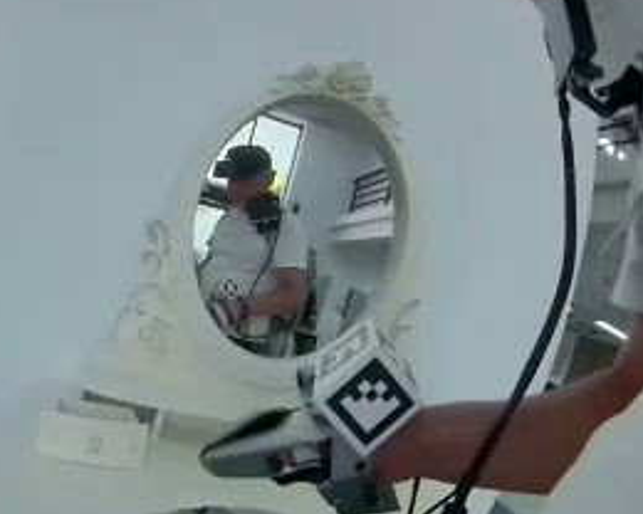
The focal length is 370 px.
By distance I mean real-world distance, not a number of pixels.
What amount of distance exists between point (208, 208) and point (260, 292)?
22.0 centimetres

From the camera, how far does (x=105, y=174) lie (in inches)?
28.07

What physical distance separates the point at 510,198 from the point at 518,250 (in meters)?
0.15

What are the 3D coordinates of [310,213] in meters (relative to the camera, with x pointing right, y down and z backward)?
(-0.024, -0.101, -0.905)

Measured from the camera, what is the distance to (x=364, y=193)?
953mm

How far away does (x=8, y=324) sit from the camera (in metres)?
0.63

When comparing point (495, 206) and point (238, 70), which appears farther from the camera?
point (495, 206)

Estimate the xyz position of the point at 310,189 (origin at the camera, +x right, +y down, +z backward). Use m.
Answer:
(-0.023, -0.159, -0.905)

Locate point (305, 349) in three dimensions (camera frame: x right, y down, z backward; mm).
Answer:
(-32, 213, -864)

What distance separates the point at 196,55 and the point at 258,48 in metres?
0.14

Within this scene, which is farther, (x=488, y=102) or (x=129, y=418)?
(x=488, y=102)

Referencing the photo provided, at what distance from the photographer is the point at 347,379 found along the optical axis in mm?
275

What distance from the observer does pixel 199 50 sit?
2.581 feet

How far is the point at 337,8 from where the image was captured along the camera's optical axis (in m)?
0.91

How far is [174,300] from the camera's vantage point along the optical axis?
28.56 inches

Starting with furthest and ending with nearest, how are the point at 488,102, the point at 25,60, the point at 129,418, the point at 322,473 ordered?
the point at 488,102
the point at 25,60
the point at 129,418
the point at 322,473

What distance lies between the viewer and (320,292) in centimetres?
90.3

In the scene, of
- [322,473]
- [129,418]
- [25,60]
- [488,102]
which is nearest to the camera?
[322,473]

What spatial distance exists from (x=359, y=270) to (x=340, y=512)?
672 mm

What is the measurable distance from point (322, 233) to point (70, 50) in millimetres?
728

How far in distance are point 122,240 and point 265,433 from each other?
1.937 ft

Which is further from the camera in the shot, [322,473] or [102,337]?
[102,337]

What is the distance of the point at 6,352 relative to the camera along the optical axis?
0.63 metres
